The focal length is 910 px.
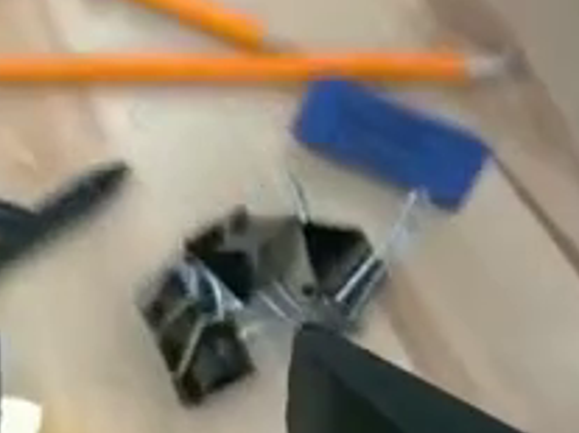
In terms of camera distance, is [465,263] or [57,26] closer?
[465,263]

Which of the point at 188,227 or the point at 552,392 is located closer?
the point at 552,392

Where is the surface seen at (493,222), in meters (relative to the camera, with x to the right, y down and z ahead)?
(0.049, 0.001, 0.248)

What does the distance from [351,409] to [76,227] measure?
201 mm

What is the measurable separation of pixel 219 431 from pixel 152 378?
0.025m

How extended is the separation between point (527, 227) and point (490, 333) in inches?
1.12

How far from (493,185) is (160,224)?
0.091 meters

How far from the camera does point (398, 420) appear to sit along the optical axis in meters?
0.084

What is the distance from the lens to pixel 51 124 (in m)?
0.293

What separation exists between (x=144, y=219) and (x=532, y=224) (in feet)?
0.347

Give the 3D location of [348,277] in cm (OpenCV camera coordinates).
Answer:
(1.4, 1.6, 24.7)

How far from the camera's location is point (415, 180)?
0.823 feet

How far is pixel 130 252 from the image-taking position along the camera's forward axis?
271mm

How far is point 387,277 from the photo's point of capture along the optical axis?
0.819 feet

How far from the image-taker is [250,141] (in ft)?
0.894

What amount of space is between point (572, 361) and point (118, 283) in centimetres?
12.1

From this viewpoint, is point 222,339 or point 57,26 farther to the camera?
point 57,26

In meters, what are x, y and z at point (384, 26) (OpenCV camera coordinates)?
(0.025, -0.054, 0.274)

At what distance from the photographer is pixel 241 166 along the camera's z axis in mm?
271

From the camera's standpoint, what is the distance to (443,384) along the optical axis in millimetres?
238

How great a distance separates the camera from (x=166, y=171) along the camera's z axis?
277mm
